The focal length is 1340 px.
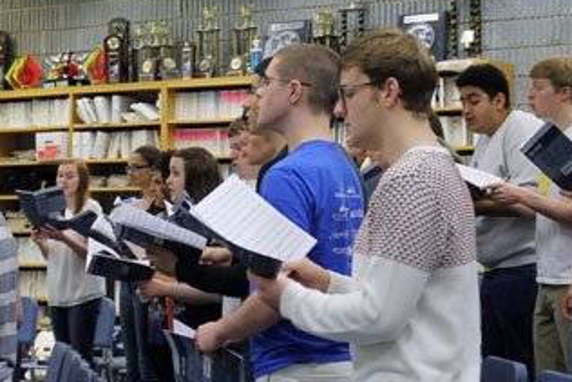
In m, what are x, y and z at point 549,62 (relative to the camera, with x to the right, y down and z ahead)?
(1.05, -0.51, 5.33)

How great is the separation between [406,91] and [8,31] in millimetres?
9747

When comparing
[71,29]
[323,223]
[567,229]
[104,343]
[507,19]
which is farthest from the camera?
[71,29]

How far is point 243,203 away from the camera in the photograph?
2706 millimetres

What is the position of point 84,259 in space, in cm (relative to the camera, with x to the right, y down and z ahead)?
(-111, 38, 740)

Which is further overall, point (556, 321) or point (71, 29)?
point (71, 29)

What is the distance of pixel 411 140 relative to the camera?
106 inches

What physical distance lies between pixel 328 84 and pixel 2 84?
29.0 ft

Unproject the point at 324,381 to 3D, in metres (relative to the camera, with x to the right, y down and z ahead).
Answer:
(0.09, 0.44, 3.10)

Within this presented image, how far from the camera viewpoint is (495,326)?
566 cm

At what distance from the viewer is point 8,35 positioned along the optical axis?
1193 cm

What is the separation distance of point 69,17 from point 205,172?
18.8ft

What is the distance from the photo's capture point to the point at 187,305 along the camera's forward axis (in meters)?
5.04

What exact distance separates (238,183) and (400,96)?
1.27 feet

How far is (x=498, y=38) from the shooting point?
372 inches

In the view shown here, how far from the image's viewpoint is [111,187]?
35.2ft

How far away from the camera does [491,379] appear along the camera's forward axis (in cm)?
425

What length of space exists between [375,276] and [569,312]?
2.66 m

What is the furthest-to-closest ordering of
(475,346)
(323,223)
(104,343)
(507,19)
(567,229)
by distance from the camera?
(507,19), (104,343), (567,229), (323,223), (475,346)

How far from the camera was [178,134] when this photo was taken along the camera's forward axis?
10526mm

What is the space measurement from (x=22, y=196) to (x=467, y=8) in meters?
4.83

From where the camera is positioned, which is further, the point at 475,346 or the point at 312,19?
the point at 312,19

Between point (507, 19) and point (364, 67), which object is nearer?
point (364, 67)
